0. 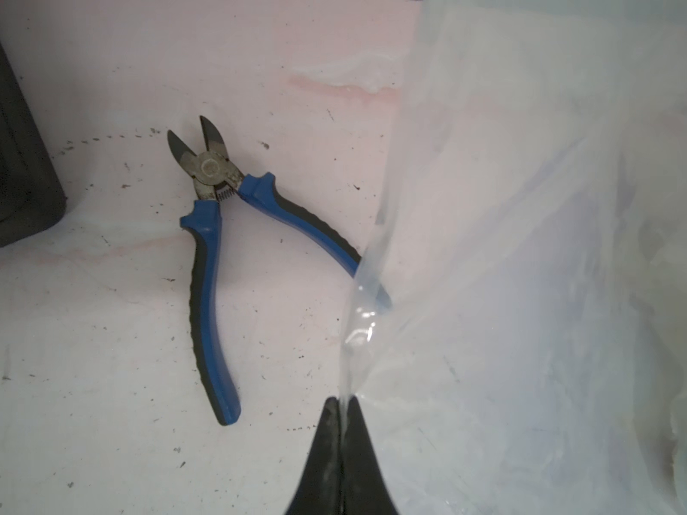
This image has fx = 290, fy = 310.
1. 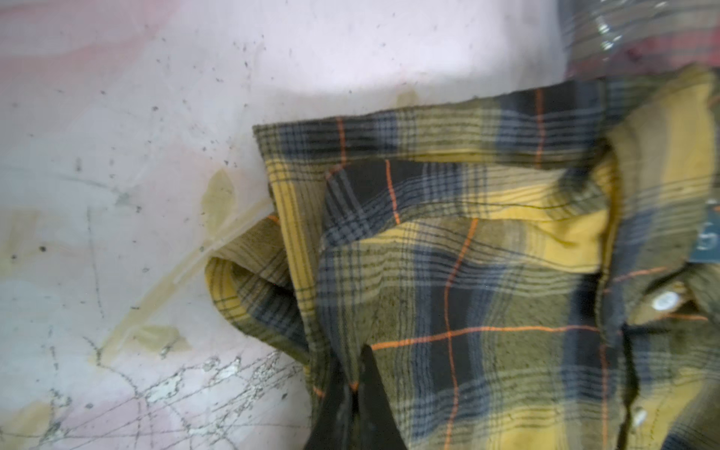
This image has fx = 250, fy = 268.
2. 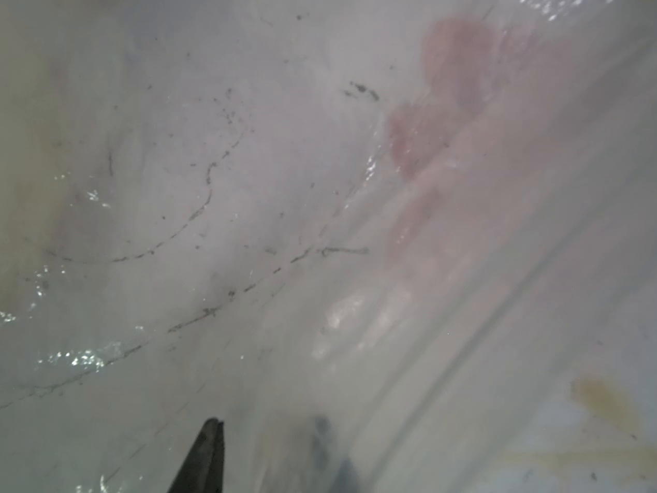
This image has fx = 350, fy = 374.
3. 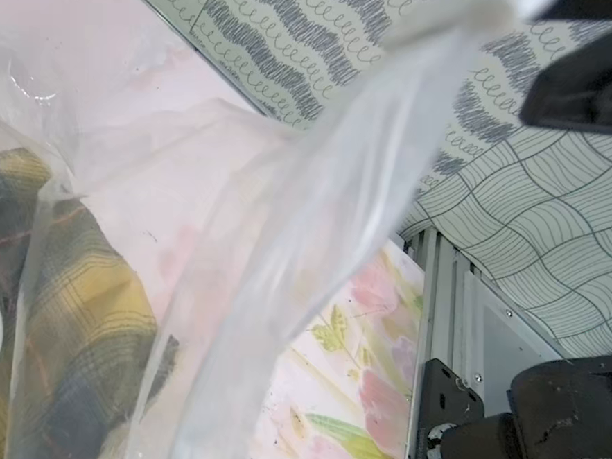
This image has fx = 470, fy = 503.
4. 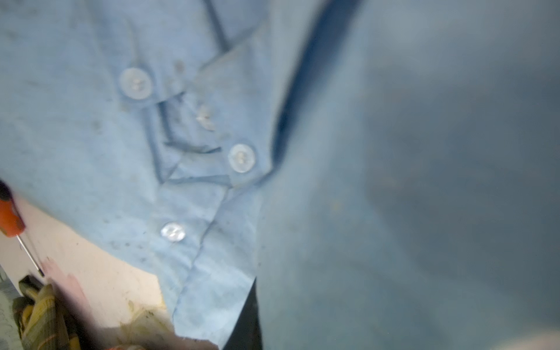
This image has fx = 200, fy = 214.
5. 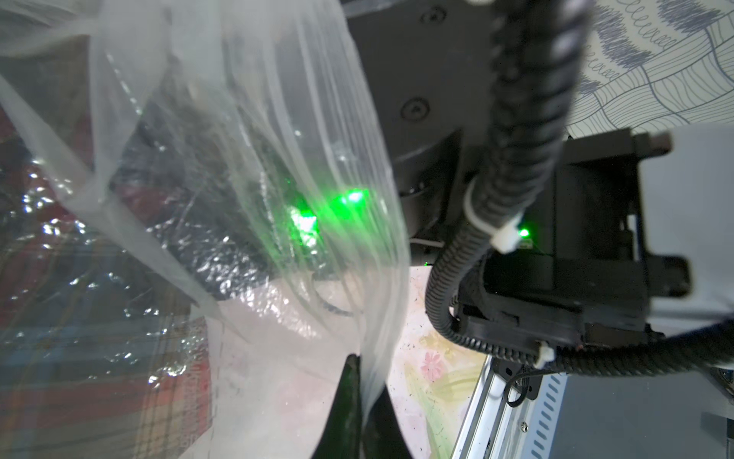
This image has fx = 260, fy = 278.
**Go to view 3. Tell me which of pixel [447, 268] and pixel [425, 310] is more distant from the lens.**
pixel [447, 268]

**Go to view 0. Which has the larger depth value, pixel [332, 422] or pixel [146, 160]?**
pixel [146, 160]

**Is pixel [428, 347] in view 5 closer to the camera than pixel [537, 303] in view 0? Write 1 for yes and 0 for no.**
0

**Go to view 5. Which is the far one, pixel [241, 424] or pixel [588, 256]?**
pixel [241, 424]

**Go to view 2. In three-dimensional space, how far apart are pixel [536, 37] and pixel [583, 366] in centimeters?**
11.1 cm

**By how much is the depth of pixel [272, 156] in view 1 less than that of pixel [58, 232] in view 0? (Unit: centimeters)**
4.5 cm

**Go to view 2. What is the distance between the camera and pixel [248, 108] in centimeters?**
12.8 cm

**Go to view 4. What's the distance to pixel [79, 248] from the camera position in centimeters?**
22.5 cm

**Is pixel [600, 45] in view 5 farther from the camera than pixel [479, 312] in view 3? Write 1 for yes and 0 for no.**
0

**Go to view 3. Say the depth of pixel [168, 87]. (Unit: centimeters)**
45.3 cm

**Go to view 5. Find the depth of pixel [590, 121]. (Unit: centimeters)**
42.7 cm

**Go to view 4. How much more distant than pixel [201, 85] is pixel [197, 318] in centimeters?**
4.3 cm

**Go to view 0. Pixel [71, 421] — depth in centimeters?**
14.5 cm

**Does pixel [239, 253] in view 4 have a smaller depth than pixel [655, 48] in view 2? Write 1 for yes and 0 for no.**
1

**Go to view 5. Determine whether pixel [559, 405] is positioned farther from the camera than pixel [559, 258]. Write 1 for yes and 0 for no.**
1

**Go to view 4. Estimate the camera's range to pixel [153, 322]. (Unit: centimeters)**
20.8 cm

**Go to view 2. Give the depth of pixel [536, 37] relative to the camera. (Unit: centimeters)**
14.2 cm

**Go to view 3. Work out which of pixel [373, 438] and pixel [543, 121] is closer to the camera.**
pixel [543, 121]

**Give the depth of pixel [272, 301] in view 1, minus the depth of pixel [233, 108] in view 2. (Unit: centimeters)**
-2.0 cm

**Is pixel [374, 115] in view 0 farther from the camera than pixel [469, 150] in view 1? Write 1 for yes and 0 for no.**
1

